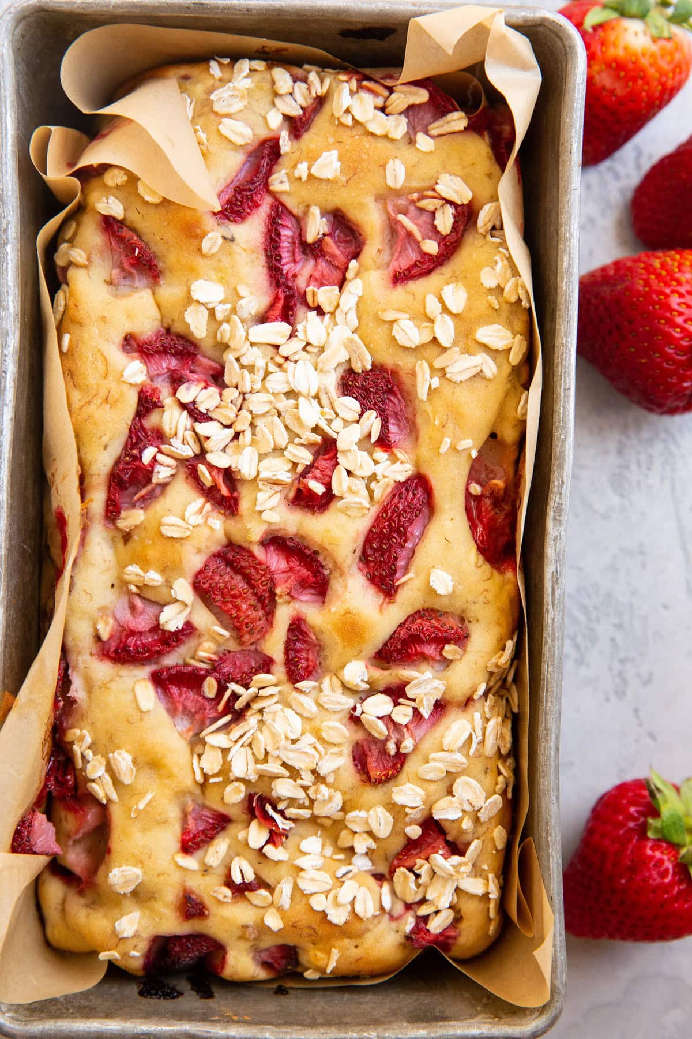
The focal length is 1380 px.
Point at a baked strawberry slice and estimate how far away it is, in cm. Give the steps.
Pixel: (132, 462)
Endpoints: (113, 523), (153, 387)
Size in the image = sqrt((153 - 113)**2 + (523 - 387)**2) = 142 px
True size ~ 3.2 cm
Distance from the camera = focal length * true size / size in the image = 1380 * 3.2 / 142 = 31.1 cm
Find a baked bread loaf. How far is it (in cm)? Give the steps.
Pixel: (289, 539)
Endpoints: (264, 976), (320, 72)
Size in the image = sqrt((320 - 264)**2 + (976 - 72)**2) = 906 px
True size ~ 20.5 cm
Distance from the camera = focal length * true size / size in the image = 1380 * 20.5 / 906 = 31.2 cm
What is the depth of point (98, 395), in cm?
31.2
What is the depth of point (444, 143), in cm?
31.7
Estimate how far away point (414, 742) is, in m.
0.314
